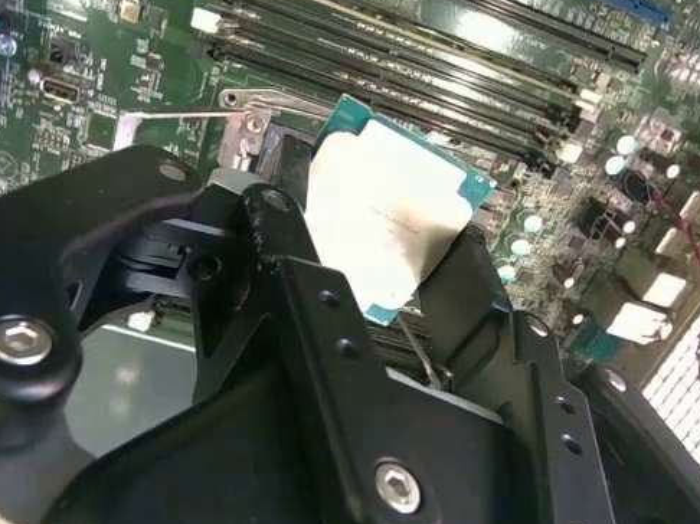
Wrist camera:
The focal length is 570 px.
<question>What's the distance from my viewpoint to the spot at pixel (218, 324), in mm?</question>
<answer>approx. 106 mm</answer>
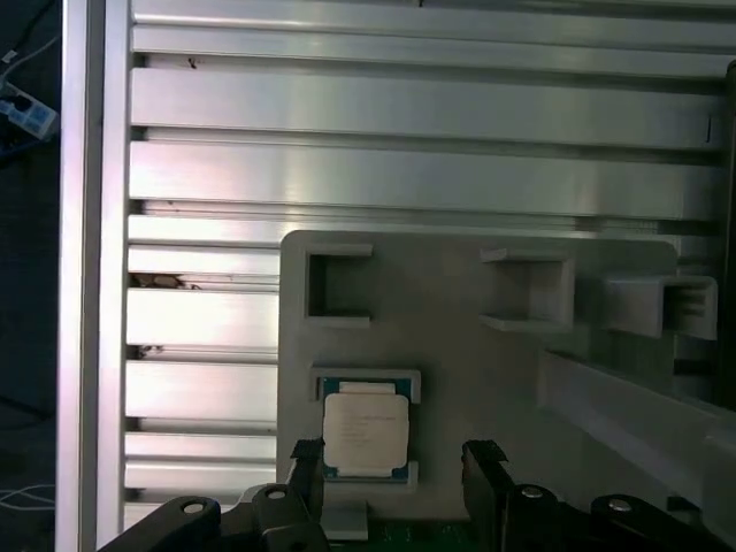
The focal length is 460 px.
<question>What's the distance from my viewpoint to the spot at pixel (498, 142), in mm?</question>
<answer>approx. 248 mm</answer>
